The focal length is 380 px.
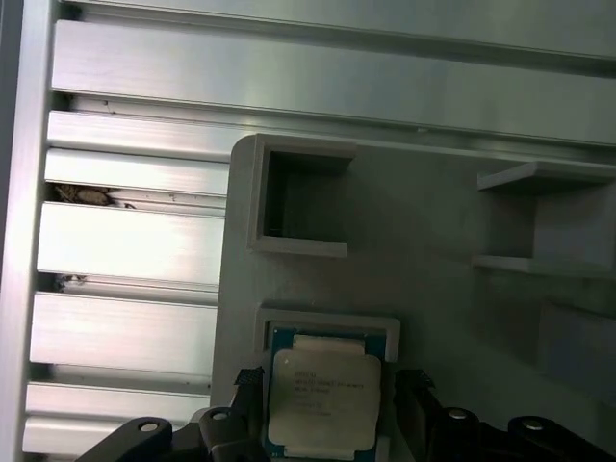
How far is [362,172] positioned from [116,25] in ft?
0.42

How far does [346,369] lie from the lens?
14.9 centimetres

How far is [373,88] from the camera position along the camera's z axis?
0.17 meters

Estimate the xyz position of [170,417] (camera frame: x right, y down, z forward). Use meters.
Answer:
(-0.059, 0.079, 0.163)

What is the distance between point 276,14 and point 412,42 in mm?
62

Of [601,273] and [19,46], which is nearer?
[601,273]

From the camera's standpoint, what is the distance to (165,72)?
16.7 centimetres

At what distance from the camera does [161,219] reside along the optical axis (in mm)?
167

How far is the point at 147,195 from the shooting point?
0.555 feet

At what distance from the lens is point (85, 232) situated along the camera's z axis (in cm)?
16.6

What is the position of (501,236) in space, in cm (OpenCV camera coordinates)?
(8.5, 0.0, 16.5)

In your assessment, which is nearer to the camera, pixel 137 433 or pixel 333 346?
pixel 137 433

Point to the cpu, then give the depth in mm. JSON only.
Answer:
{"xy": [323, 394], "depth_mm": 149}

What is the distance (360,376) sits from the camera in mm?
150

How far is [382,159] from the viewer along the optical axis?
0.16 meters

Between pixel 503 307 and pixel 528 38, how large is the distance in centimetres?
12.3

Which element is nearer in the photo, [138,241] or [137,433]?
[137,433]
